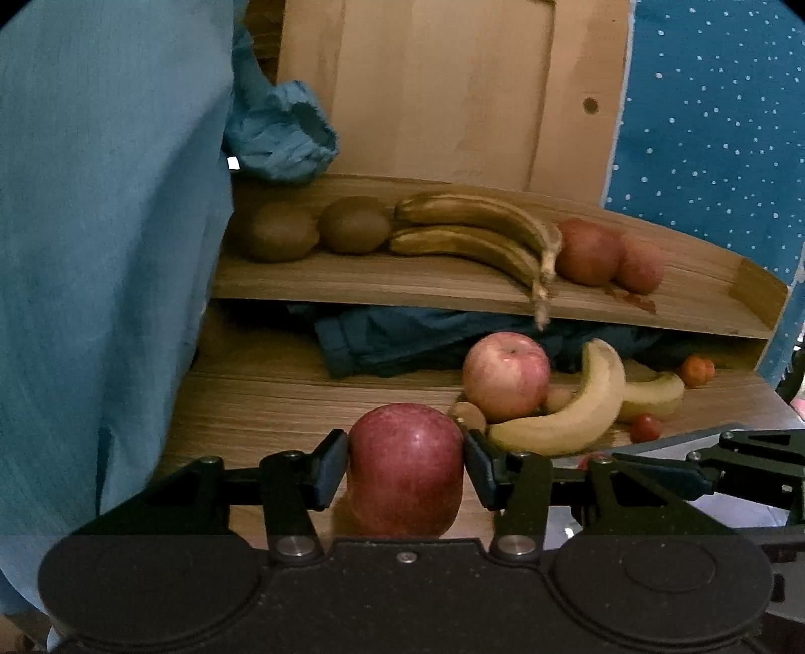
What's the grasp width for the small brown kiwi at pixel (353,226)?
6.0 cm
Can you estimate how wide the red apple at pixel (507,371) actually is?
5.9 cm
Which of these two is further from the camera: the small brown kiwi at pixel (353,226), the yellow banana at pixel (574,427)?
the small brown kiwi
